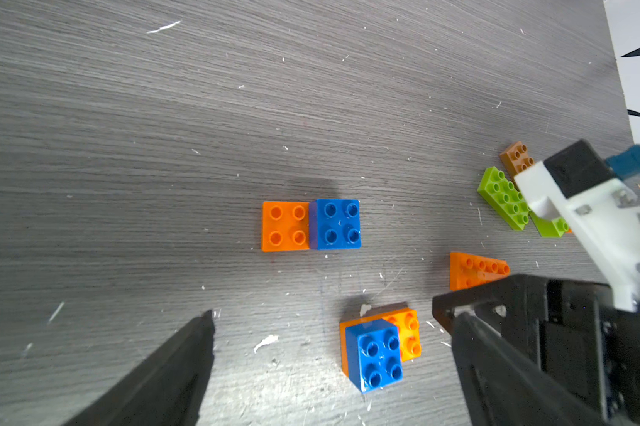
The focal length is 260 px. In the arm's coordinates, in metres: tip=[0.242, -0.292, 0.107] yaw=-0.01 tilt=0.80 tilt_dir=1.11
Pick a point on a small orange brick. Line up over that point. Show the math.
Small orange brick: pixel (285, 216)
Where the gripper would land: (271, 295)
Error right in the image ≈ 0.005 m
Error up in the image ≈ 0.051 m
Image right, in the arm's axes = (cos(yaw), sin(yaw)) = (cos(-0.01), sin(-0.01)) = (1.000, -0.010)
Image up, in the arm's axes = (-sin(yaw), cos(yaw)) = (0.010, 1.000)
Move = error right × image right + error up × image up = 0.005 × (1.000, -0.010) + 0.051 × (0.010, 1.000) = (0.006, 0.051) m
Target = tip + move = (0.242, -0.292) + (0.006, 0.051) = (0.248, -0.241) m
Distance to move = √(0.006² + 0.051²) = 0.051 m
Lined up before moving (within 0.02 m)? 0.051 ≥ 0.02, so no
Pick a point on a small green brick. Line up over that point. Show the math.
Small green brick: pixel (498, 192)
Where the gripper would land: (271, 295)
Error right in the image ≈ 0.230 m
Error up in the image ≈ 0.083 m
Image right, in the arm's axes = (cos(yaw), sin(yaw)) = (cos(-0.01), sin(-0.01)) = (1.000, -0.010)
Image up, in the arm's axes = (-sin(yaw), cos(yaw)) = (0.010, 1.000)
Move = error right × image right + error up × image up = 0.230 × (1.000, -0.010) + 0.083 × (0.010, 1.000) = (0.231, 0.081) m
Target = tip + move = (0.242, -0.292) + (0.231, 0.081) = (0.473, -0.211) m
Distance to move = √(0.231² + 0.081²) = 0.245 m
Lined up before moving (within 0.02 m)? 0.245 ≥ 0.02, so no
